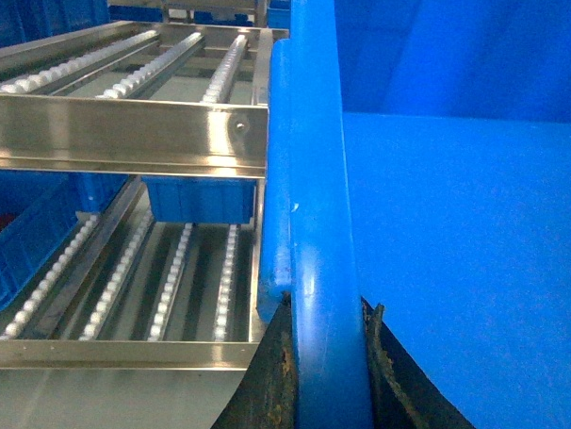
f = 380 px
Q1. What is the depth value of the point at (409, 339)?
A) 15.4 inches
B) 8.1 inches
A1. B

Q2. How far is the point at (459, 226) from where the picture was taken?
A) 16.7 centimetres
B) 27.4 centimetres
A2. B

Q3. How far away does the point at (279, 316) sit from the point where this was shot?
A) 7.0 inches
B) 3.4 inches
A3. B

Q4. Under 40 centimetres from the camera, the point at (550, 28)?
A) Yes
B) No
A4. A

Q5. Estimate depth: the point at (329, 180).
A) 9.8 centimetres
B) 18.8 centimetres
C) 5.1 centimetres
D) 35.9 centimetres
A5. A

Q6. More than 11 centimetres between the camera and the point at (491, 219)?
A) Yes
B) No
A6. A

